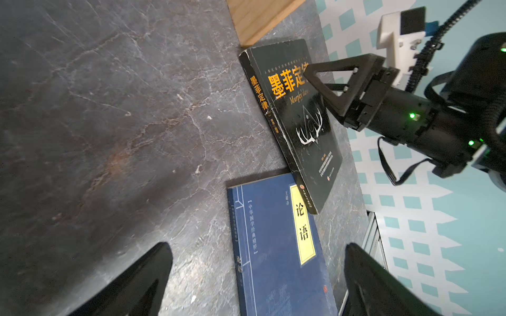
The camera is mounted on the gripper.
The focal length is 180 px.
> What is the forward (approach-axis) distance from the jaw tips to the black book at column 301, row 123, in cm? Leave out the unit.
17.7
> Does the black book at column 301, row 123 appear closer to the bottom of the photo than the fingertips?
no
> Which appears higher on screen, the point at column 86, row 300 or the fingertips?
the fingertips
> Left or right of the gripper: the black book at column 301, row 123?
right
